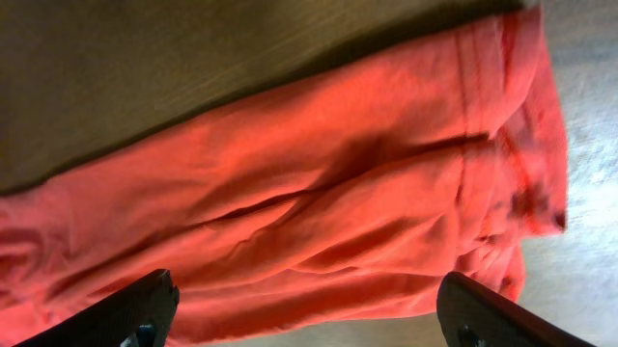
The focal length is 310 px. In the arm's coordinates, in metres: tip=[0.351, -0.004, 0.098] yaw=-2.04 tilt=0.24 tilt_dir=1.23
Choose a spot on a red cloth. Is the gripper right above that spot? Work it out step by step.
Red cloth: pixel (370, 179)
Where the gripper would land: (346, 162)
Gap right in the picture ≈ 0.015 m
Gap up in the picture ≈ 0.000 m
Picture right, in the arm's axes = (cos(yaw), sin(yaw)) = (cos(-2.04), sin(-2.04)) = (-0.452, -0.892)
Picture up, in the arm's axes = (-sin(yaw), cos(yaw)) = (0.892, -0.452)
Move = gap right × picture right + gap up × picture up = 0.015 × (-0.452, -0.892) + 0.000 × (0.892, -0.452) = (-0.007, -0.013) m
Goal = tip + move = (0.351, -0.004) + (-0.007, -0.013) = (0.344, -0.017) m
Length of the move = √((-0.007)² + (-0.013)²) = 0.015 m
Lined up (within 0.02 m)? 0.015 < 0.02, so yes
